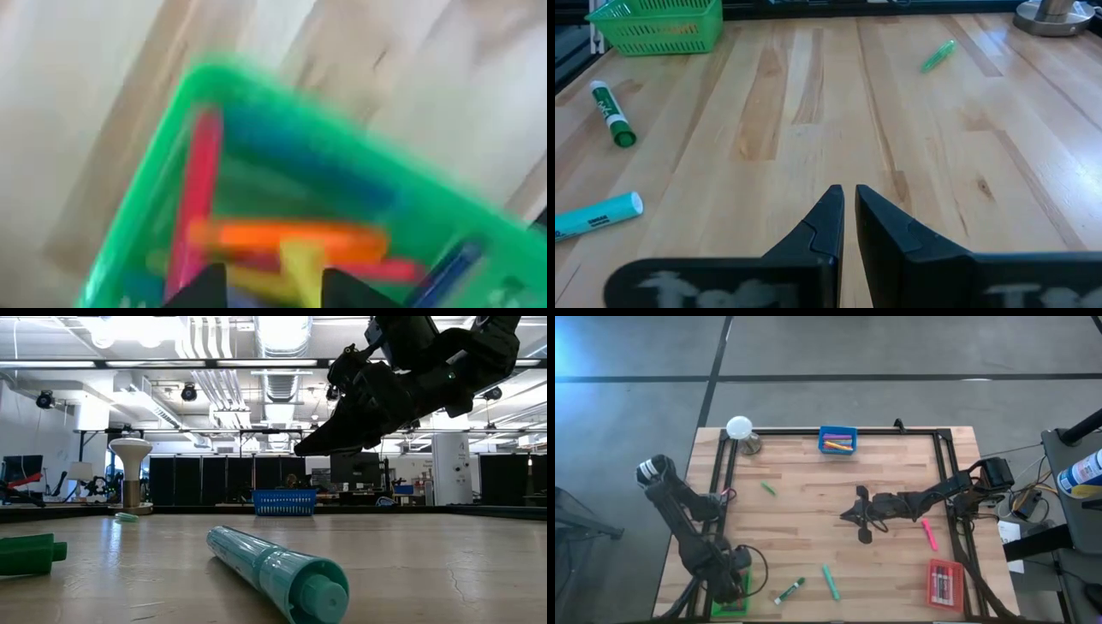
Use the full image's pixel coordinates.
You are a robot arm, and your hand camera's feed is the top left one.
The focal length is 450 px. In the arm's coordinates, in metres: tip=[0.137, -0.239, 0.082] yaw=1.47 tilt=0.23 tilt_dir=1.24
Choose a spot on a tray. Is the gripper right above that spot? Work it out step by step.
Tray: pixel (137, 217)
Spot straight below the gripper: (247, 226)
Gap right in the picture ≈ -0.033 m
Gap up in the picture ≈ 0.014 m
Picture right, in the arm's axes = (cos(yaw), sin(yaw)) = (cos(1.47), sin(1.47)) = (0.101, 0.995)
Picture up, in the arm's axes = (-sin(yaw), cos(yaw)) = (-0.995, 0.101)
Move = gap right × picture right + gap up × picture up = -0.033 × (0.101, 0.995) + 0.014 × (-0.995, 0.101) = (-0.017, -0.031) m
Target = tip + move = (0.137, -0.239) + (-0.017, -0.031) = (0.120, -0.270) m
Length of the move = √((-0.017)² + (-0.031)²) = 0.035 m
Lined up (within 0.02 m)? 0.035 ≥ 0.02, so no
